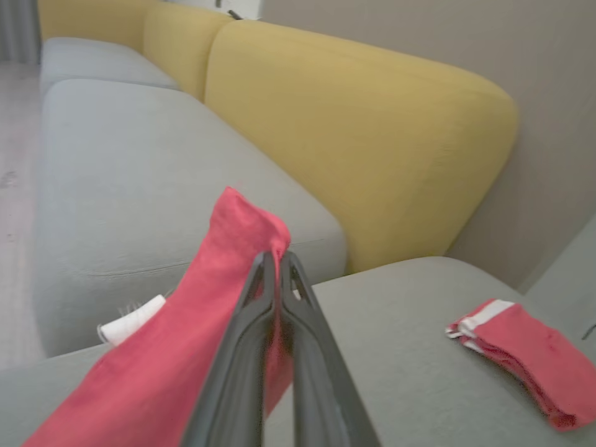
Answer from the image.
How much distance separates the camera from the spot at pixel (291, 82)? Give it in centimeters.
88.1 cm
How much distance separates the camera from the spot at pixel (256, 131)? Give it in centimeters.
103.6 cm
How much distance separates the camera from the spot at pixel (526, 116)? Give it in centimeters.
70.4 cm
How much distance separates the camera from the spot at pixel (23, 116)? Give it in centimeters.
147.7 cm
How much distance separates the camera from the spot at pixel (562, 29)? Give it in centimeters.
63.7 cm
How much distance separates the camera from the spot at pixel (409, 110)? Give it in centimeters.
61.9 cm
